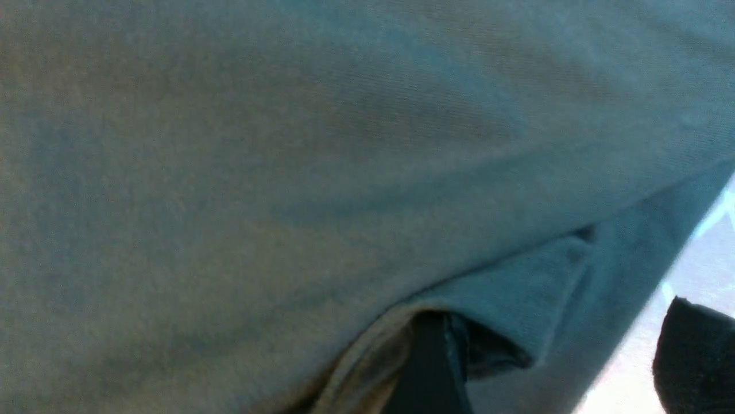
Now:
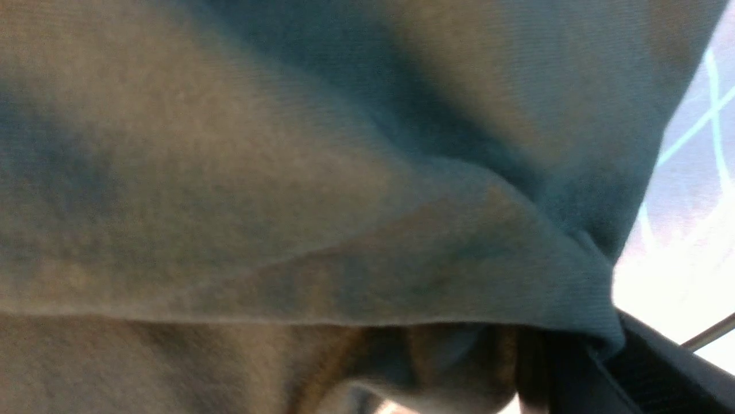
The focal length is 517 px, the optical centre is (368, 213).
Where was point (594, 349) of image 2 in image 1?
on the gripper
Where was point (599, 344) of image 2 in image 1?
on the gripper
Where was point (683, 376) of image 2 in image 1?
on the gripper
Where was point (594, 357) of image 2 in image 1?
on the gripper
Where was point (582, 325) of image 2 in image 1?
on the gripper
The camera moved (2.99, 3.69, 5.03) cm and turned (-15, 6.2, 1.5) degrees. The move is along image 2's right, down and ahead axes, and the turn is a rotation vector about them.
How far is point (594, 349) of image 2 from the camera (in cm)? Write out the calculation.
Same point in image 1: it moves with the camera, so can't triangulate
Depth ≈ 9.8 cm
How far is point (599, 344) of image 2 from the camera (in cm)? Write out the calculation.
Same point in image 1: it moves with the camera, so can't triangulate
Depth ≈ 9.9 cm
